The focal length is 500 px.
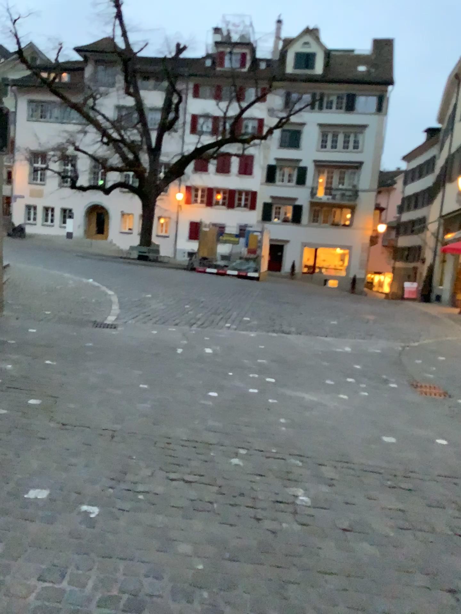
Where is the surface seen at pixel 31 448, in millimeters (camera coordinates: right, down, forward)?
(-1227, 918, 3119)

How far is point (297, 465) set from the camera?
3379 mm

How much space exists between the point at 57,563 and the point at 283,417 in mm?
2595

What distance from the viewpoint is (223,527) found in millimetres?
2480

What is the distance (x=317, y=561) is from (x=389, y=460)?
5.16 feet

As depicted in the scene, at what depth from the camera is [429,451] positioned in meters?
3.98

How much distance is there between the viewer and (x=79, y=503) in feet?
8.32

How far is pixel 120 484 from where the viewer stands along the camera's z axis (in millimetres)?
2787

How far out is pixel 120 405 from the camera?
4117mm

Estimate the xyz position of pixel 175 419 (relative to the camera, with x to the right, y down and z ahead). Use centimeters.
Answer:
(-43, 94, 396)

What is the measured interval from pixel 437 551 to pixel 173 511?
1334 millimetres

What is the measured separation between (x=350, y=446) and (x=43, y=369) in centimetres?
291

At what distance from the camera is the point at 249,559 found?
226cm

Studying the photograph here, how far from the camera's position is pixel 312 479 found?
10.4 feet

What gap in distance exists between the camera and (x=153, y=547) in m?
2.25

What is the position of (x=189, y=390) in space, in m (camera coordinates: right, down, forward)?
(-0.38, 0.86, 4.76)
